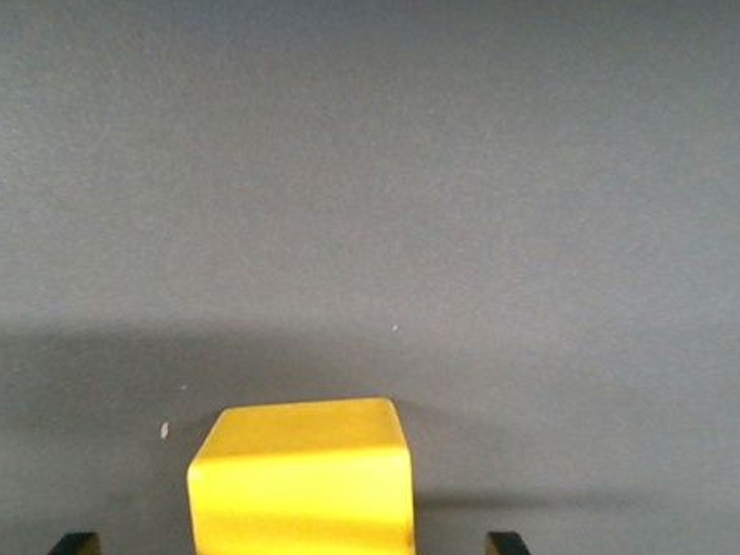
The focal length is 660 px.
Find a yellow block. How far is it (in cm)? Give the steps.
Position in the image: (297, 486)
Edge pixels: (195, 538), (413, 523)
Span in pixels = sqrt((413 - 195)**2 + (538 - 523)**2) = 219 px
True span ~ 4.8 cm
Distance = focal length * true span / span in pixels = 660 * 4.8 / 219 = 14.5 cm
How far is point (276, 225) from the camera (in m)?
0.187
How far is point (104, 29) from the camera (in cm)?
18.1
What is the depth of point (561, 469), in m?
0.195
